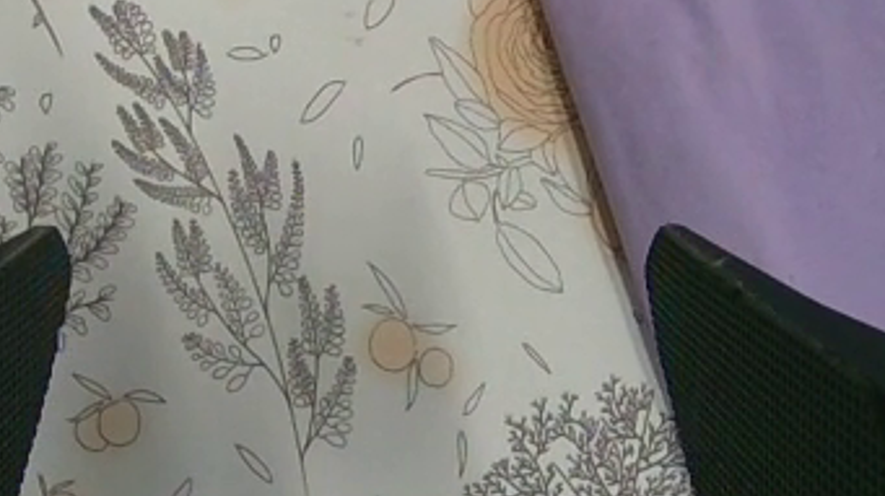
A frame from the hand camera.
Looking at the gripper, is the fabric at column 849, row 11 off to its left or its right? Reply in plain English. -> To reach the fabric at column 849, row 11, the hand has to go right.
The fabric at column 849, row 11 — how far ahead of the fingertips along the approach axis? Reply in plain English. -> Depth-wise, along the approach, the fabric at column 849, row 11 lies in front of the fingers by 9.4 centimetres.
